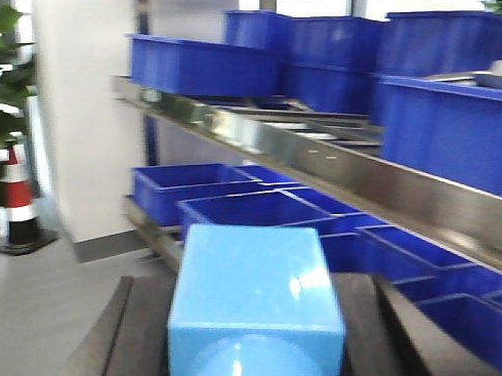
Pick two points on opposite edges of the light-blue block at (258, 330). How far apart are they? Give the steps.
Physical span ~ 3.0 cm
Edge pixels: (168, 330), (344, 330)
Apparent span = 344 - 168 = 176 px
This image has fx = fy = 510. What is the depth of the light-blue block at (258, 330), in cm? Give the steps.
Depth = focal length * physical span / apparent span = 510 * 3.0 / 176 = 8.7 cm
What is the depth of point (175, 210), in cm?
211.6
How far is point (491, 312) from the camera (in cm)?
133.5
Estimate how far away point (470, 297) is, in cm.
137.1
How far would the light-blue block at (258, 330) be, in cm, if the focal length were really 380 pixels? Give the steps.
Depth = focal length * physical span / apparent span = 380 * 3.0 / 176 = 6.5 cm
